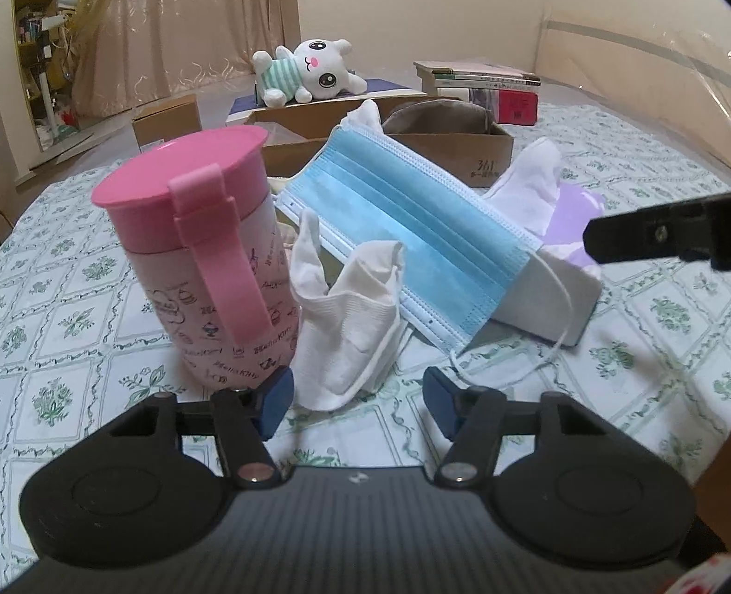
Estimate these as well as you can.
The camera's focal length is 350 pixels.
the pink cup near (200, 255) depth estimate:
0.123 meters
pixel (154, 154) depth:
0.148 meters
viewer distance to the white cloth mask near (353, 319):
0.165 meters
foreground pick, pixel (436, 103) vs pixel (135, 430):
Pixel (135, 430)
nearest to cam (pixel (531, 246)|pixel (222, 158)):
Pixel (222, 158)
